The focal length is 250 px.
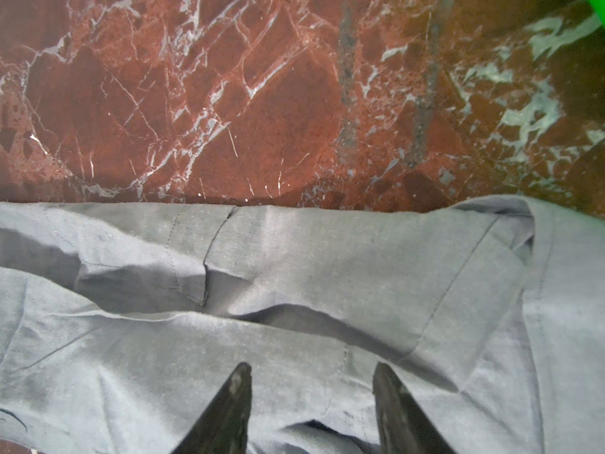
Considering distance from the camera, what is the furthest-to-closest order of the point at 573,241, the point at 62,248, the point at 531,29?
the point at 62,248, the point at 531,29, the point at 573,241

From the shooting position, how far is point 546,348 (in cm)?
11.9

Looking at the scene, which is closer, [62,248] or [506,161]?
[506,161]

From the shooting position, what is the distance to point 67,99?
9.20 inches

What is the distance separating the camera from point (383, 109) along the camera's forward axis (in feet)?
0.496

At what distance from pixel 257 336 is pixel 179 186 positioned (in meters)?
0.124

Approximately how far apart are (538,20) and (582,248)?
0.107 metres

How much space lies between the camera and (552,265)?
108 mm

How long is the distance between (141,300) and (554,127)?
0.903ft

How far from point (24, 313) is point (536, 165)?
1.218ft

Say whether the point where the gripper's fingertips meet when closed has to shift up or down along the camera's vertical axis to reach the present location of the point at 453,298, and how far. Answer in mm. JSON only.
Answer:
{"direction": "up", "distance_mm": 20}

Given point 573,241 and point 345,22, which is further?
point 345,22

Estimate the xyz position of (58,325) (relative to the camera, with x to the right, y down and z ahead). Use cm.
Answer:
(-19.2, 7.2, 20.6)

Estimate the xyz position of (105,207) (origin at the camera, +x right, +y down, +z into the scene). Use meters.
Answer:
(-0.149, -0.014, 0.198)

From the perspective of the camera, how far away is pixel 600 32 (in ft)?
0.387

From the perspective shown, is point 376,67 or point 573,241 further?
point 376,67

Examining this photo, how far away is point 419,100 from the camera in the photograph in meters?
0.145

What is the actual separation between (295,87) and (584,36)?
148 mm

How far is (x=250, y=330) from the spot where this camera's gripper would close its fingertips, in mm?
72

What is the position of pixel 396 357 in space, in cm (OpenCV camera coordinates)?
(4.7, 6.1, 12.5)

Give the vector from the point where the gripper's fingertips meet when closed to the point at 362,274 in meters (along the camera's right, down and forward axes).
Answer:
(0.030, -0.028, 0.037)

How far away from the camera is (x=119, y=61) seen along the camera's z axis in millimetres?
211

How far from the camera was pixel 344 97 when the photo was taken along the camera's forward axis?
158 mm

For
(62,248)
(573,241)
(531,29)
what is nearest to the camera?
(573,241)

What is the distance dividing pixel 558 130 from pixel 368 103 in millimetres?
97

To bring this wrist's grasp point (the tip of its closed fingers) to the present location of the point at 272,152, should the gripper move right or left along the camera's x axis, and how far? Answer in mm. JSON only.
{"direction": "left", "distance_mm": 22}

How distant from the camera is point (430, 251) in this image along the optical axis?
119 mm
